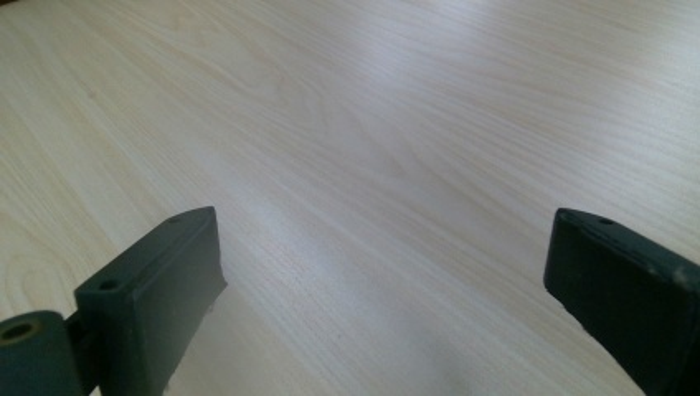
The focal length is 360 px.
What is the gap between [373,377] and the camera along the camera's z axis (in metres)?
0.141

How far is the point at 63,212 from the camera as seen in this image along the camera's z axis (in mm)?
189

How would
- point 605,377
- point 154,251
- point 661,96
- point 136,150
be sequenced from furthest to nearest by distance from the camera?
1. point 661,96
2. point 136,150
3. point 605,377
4. point 154,251

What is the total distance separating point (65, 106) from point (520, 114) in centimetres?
30.3

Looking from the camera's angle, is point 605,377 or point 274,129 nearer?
point 605,377

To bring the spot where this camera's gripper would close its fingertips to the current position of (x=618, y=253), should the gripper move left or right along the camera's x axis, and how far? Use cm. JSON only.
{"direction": "right", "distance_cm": 4.7}

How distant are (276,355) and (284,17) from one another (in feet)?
0.902

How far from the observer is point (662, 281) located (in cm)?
6.5

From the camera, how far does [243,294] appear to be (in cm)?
16.2

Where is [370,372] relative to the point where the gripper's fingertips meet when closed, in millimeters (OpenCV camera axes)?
(0, 63, 30)

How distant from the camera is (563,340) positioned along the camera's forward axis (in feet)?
0.488

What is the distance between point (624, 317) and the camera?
74mm

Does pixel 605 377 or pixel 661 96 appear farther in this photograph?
pixel 661 96

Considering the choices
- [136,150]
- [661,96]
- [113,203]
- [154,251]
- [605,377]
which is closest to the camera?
[154,251]

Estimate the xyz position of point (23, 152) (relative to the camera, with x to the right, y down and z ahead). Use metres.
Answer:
(-0.196, -0.027, 0.215)

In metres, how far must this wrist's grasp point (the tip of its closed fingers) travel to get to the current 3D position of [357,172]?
0.093

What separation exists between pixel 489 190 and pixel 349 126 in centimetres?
9.2

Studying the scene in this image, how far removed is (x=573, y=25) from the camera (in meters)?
0.294

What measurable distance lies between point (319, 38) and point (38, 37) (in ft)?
0.754

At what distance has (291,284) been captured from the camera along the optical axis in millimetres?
164

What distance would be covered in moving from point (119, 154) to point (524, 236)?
232mm

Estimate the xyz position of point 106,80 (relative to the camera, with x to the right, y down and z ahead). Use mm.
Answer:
(-176, -85, 257)

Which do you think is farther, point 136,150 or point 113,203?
point 136,150

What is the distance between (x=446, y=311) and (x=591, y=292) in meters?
0.081

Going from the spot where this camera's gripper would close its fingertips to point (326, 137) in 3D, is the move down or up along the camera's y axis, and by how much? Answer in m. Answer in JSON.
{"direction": "up", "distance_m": 0.043}

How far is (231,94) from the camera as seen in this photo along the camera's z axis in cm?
24.6

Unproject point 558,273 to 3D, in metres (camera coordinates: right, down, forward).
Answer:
(0.054, 0.019, 0.091)
